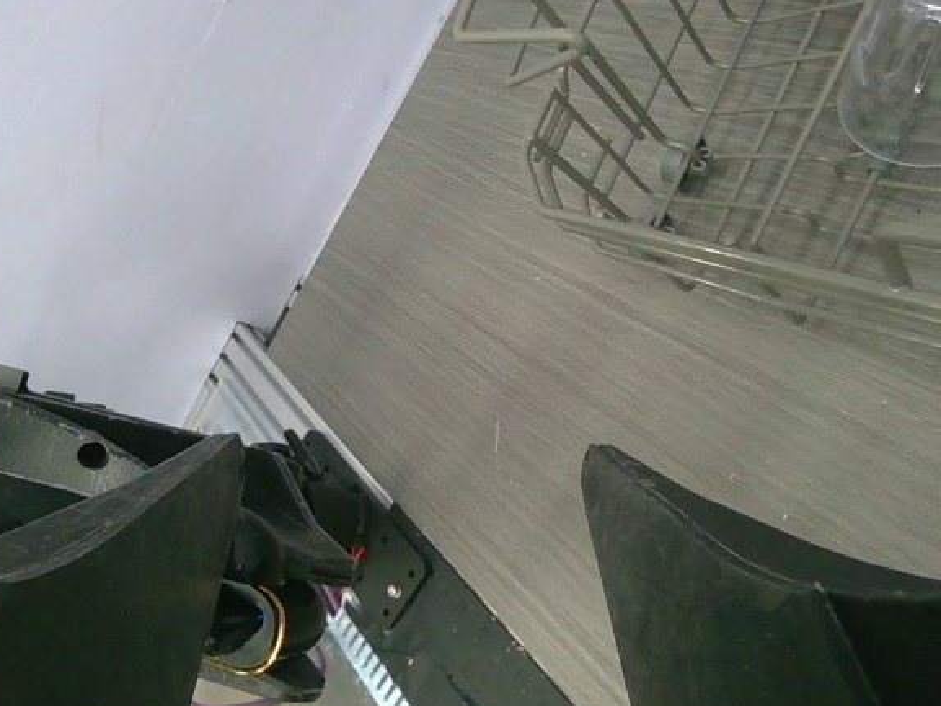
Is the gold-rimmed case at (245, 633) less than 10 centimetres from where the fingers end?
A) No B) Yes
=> B
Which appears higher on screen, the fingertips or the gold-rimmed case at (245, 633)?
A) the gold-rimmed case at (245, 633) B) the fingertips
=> B
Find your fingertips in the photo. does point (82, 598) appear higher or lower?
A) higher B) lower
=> B
